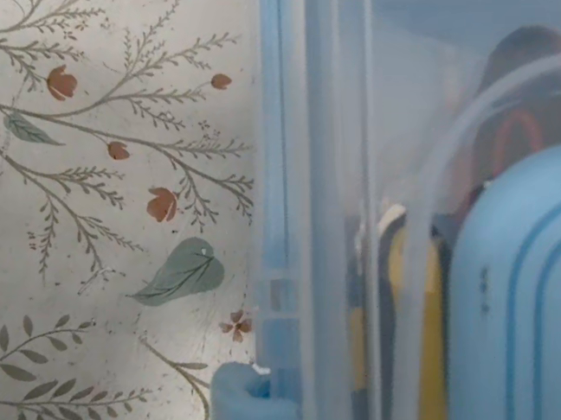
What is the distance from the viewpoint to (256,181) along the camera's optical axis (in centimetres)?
21.3

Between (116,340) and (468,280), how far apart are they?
0.15 m

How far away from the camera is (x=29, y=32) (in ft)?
0.72

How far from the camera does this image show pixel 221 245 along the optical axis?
211 mm

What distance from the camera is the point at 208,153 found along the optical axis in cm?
21.4

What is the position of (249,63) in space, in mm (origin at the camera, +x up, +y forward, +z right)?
(49, 218, -12)

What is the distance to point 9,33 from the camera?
218 mm

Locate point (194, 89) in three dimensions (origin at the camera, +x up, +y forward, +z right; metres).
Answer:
(0.040, 0.216, -0.032)

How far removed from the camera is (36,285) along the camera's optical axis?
0.21 m

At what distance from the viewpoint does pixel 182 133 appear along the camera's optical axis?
8.44 inches

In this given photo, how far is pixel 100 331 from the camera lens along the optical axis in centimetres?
20.8

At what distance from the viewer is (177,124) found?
0.705 feet

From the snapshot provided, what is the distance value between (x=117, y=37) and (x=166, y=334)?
0.10 m

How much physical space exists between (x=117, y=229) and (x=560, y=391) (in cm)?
16.2

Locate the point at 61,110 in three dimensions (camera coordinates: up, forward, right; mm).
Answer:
(33, 215, -80)

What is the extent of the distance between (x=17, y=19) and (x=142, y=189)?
0.246 feet
